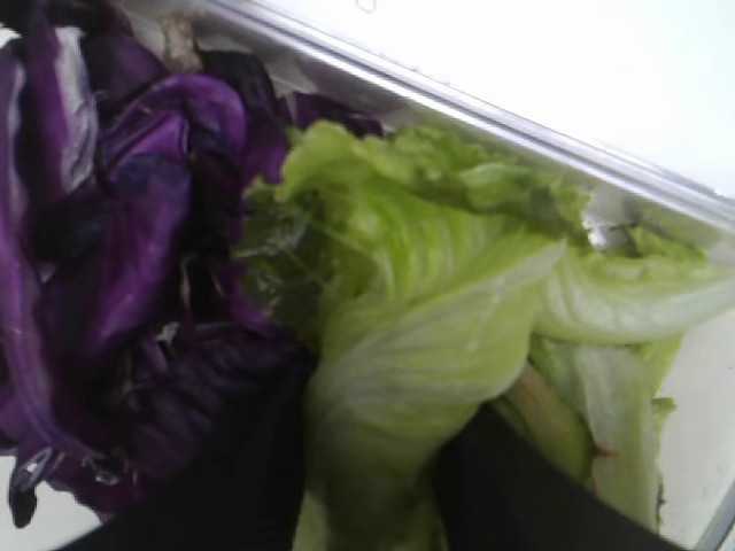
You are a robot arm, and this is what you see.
Of the spot at <132, 352> and the spot at <416, 431>, the one in front from the camera's view is the spot at <416, 431>.
The camera is separated from the spot at <206, 55> by 13 centimetres.
Between the spot at <66, 501> and the spot at <162, 402>, the more distant from the lens is the spot at <66, 501>.
